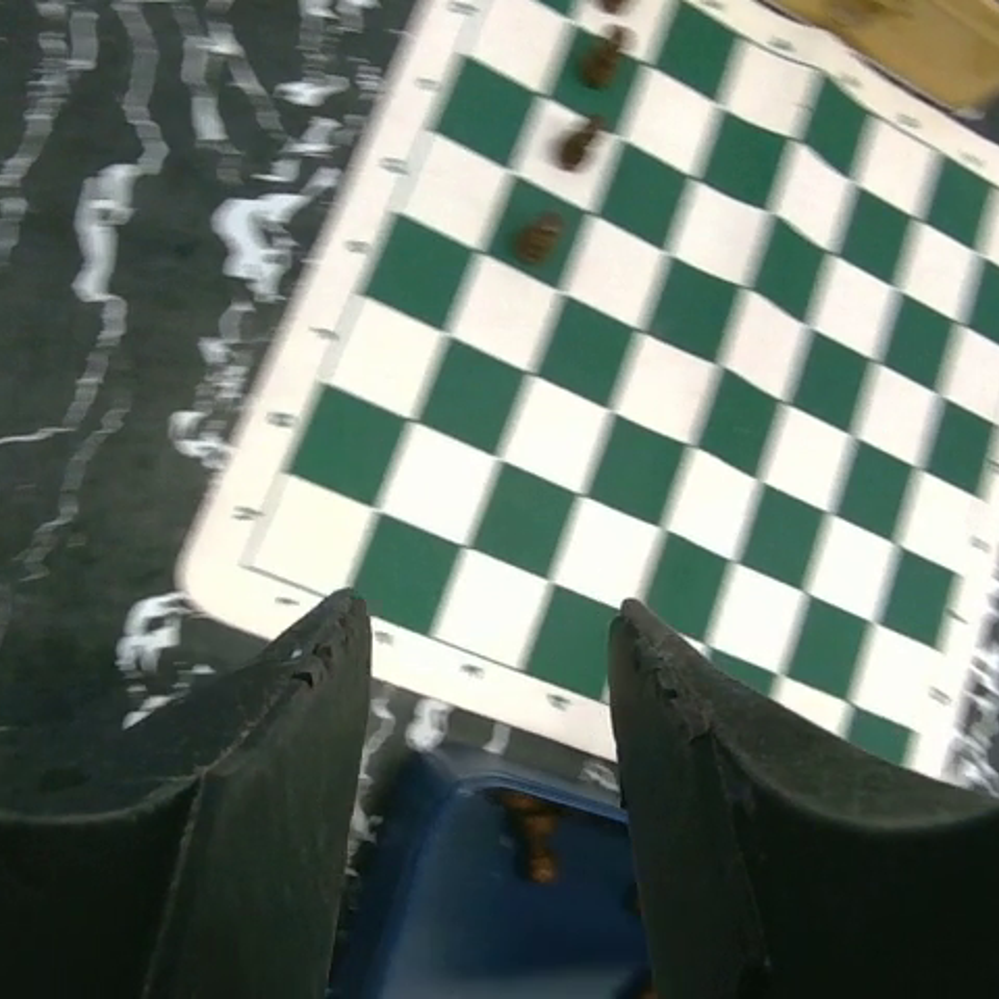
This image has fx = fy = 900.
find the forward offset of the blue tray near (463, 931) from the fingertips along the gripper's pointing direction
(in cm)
1.1 cm
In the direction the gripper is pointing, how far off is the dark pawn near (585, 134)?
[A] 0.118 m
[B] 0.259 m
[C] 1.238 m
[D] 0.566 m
[B] 0.259 m
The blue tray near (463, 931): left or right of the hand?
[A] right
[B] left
[B] left
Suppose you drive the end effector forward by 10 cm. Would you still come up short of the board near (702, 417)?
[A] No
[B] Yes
[B] Yes
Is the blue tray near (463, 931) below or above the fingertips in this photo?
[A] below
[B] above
[A] below
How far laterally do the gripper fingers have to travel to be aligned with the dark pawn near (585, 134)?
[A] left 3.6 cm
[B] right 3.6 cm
[B] right 3.6 cm
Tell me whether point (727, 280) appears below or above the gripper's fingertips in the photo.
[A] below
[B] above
[B] above
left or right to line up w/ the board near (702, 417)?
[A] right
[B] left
[A] right
